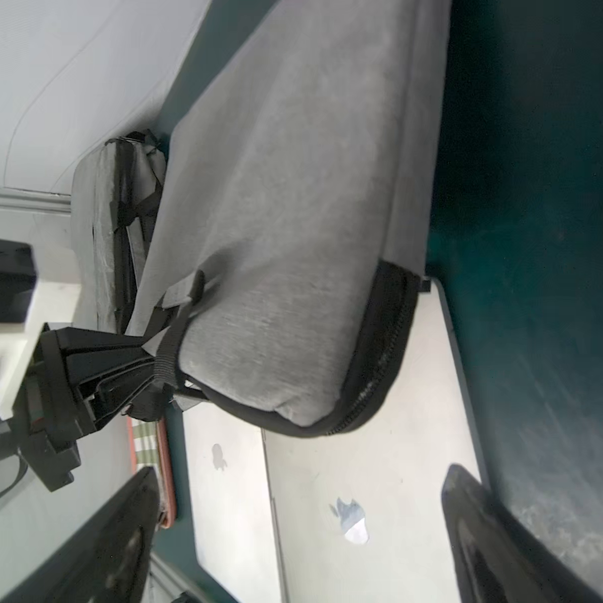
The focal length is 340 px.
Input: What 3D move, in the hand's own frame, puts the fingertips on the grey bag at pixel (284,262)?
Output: left: 0.5 cm, up: 2.8 cm, forward: 9.0 cm
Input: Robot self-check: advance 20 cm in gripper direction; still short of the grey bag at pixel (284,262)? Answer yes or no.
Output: no
